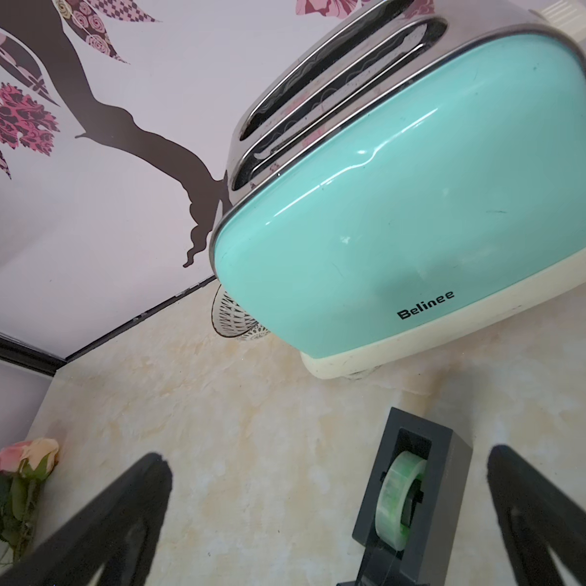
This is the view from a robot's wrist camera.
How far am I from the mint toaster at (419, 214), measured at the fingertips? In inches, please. About 5.6 inches
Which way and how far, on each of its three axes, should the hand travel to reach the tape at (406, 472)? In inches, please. 1.8 inches right / 3.8 inches down / 2.6 inches forward
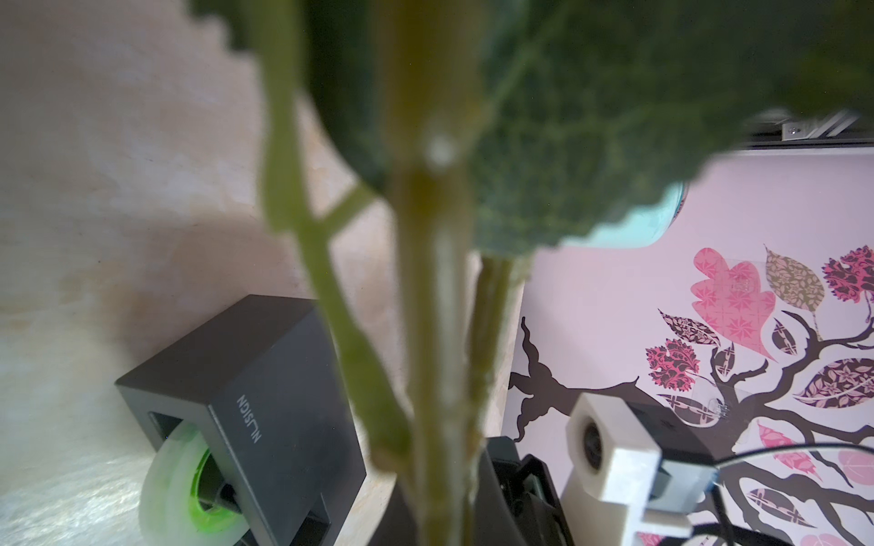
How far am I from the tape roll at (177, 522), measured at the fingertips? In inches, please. About 3.8 inches
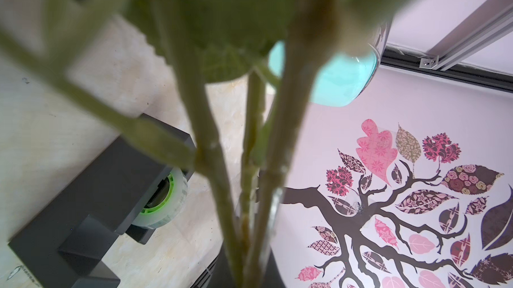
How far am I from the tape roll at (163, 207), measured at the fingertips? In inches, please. About 3.0 inches
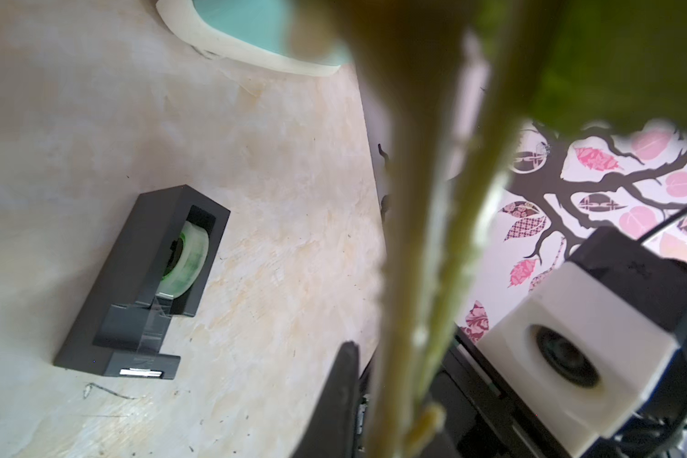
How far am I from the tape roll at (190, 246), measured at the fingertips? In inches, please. About 6.5 inches
